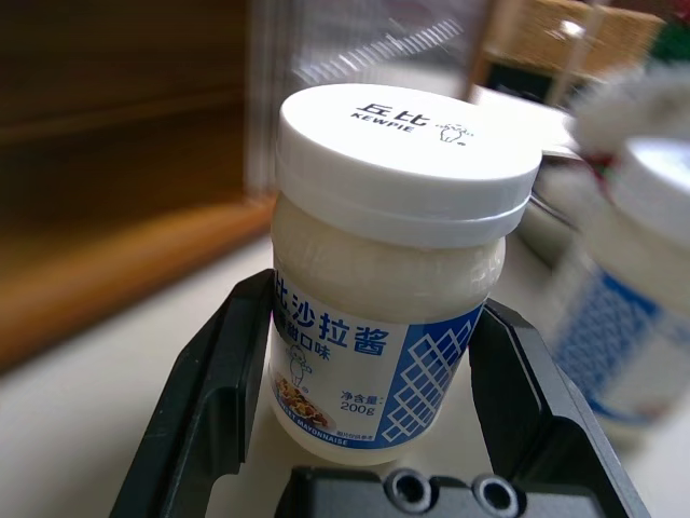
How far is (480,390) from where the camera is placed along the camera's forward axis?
0.334 ft

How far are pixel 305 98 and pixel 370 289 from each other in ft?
0.14

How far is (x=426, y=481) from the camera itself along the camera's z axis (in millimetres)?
61

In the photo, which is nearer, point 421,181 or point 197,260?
point 421,181

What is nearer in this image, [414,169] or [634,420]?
[414,169]

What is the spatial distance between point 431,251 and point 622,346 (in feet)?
0.30

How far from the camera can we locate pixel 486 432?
3.78 inches

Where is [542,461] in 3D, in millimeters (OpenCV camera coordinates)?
(35, 36, 75)

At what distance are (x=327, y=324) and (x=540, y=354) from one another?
43mm

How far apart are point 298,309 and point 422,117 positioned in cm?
4.8

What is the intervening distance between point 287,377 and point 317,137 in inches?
2.39

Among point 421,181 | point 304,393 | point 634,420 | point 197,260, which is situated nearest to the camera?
point 421,181

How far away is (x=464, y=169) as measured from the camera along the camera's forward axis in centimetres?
6.9

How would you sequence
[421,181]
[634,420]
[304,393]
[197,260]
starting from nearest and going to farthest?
[421,181] < [304,393] < [634,420] < [197,260]

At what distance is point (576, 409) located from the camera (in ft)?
0.24

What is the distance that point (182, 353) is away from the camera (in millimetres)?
77

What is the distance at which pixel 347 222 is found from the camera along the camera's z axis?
0.07 m

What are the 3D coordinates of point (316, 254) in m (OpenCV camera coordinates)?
(-0.005, -0.001, 0.080)

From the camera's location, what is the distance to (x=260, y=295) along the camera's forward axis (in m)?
0.10

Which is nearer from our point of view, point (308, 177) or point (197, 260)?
point (308, 177)

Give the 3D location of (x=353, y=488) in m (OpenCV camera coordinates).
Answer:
(0.001, 0.032, 0.059)

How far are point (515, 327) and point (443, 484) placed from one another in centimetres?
4.1

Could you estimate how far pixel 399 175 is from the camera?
6.6 cm
